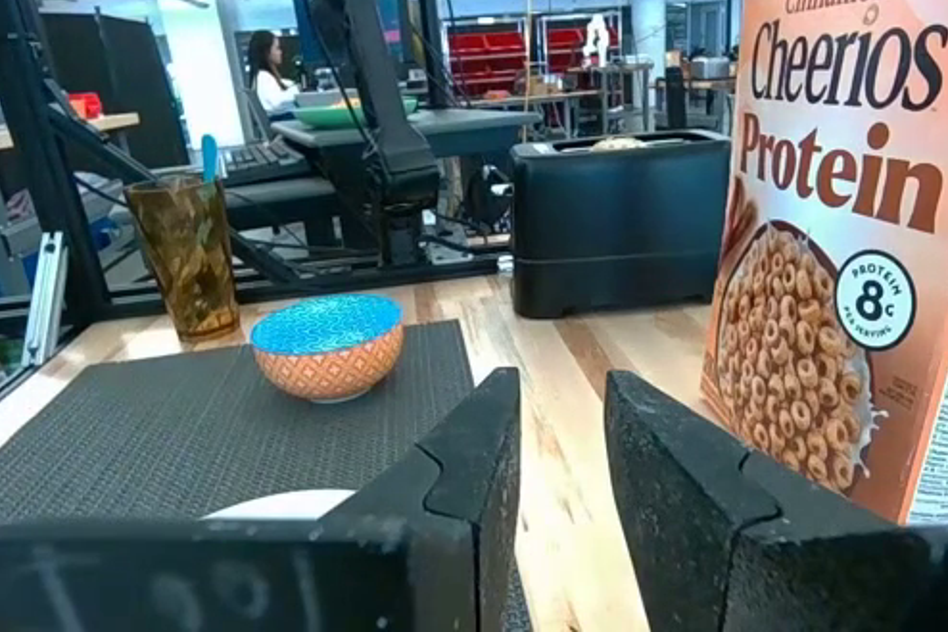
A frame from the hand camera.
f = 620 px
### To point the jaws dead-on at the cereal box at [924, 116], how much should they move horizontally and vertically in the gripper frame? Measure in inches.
Right: 5.8 inches, up: 1.4 inches

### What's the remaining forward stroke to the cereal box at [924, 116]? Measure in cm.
14.5 centimeters

